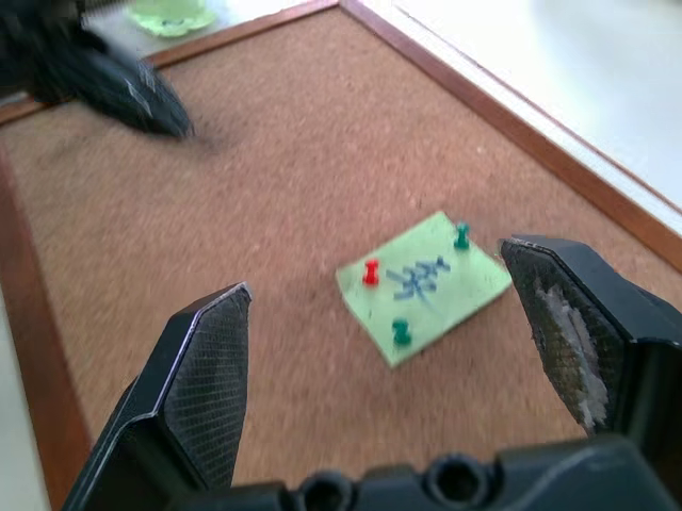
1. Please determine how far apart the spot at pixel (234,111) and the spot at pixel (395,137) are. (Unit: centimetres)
10.5 centimetres
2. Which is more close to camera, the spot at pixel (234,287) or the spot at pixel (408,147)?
the spot at pixel (234,287)
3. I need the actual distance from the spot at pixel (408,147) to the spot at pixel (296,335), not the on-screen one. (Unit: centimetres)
13.5 centimetres
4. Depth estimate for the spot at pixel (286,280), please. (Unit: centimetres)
20.3 centimetres
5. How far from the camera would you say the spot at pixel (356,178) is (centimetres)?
24.0 centimetres
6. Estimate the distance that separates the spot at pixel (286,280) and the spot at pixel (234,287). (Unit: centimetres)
10.4 centimetres
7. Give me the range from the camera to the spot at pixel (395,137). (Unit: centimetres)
25.8 centimetres
